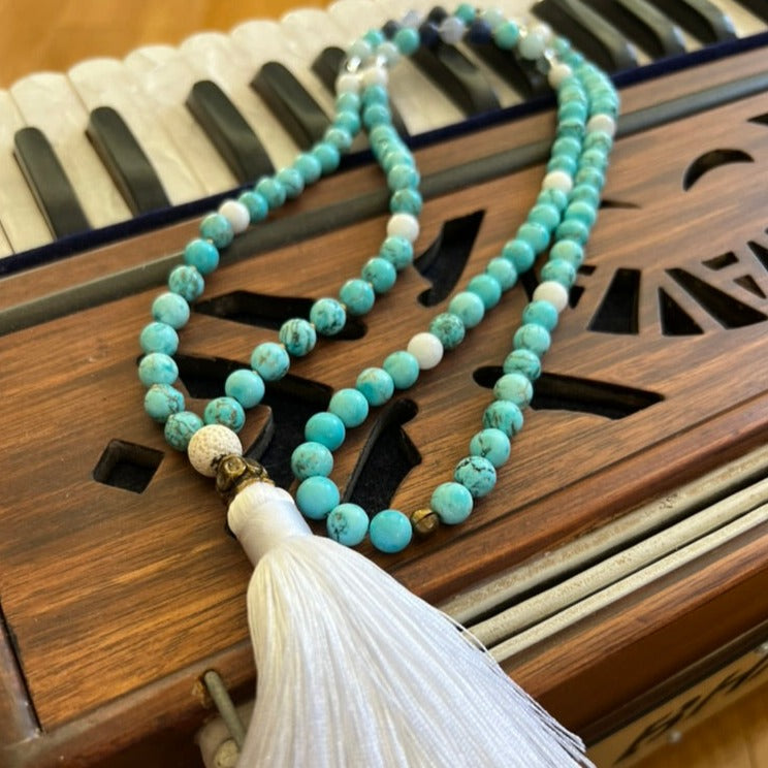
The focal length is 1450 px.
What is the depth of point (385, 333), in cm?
59.6
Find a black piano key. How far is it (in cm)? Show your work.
Pixel: (49, 183)
Opposite edges: (22, 128), (74, 233)
Apparent size = sqrt((74 - 22)^2 + (233 - 128)^2) = 117 px
Actual size ≈ 5.4 cm
Distance from the camera = focal length * actual size / apparent size = 1450 * 5.4 / 117 = 66.9 cm
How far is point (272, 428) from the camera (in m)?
0.567
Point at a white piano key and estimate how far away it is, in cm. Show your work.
Pixel: (70, 142)
Opposite edges: (31, 74), (114, 223)
Apparent size = sqrt((114 - 31)^2 + (223 - 74)^2) = 171 px
Actual size ≈ 8.3 cm
Distance from the camera = focal length * actual size / apparent size = 1450 * 8.3 / 171 = 70.4 cm
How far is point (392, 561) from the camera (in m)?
0.524
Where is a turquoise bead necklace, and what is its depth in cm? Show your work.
Pixel: (378, 277)
Opposite edges: (209, 475), (572, 50)
Apparent size = sqrt((572 - 209)^2 + (475 - 50)^2) = 559 px
Actual size ≈ 23.2 cm
Distance from the camera = focal length * actual size / apparent size = 1450 * 23.2 / 559 = 60.2 cm
